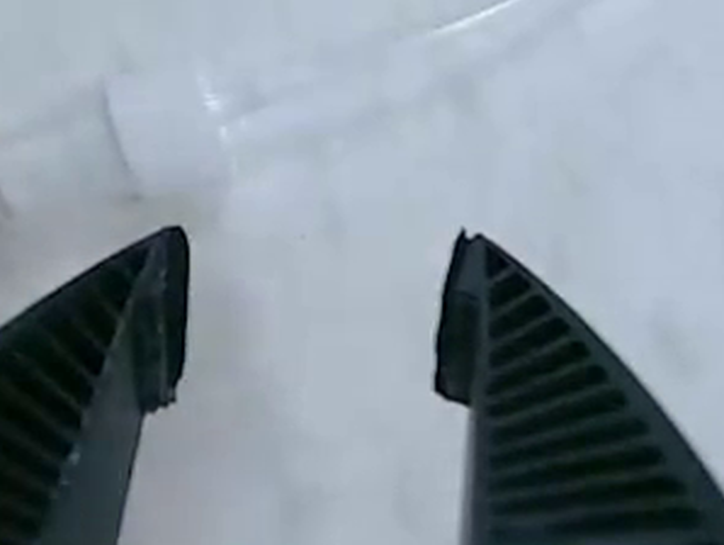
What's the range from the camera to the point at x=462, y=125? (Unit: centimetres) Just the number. 20.8
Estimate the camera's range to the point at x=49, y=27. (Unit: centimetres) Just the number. 21.3
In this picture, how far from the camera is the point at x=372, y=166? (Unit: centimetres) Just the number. 20.6
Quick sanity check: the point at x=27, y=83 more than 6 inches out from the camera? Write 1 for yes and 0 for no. 1
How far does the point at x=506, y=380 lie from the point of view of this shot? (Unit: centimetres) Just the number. 11.4
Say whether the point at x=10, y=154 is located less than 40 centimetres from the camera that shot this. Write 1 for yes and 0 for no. 1
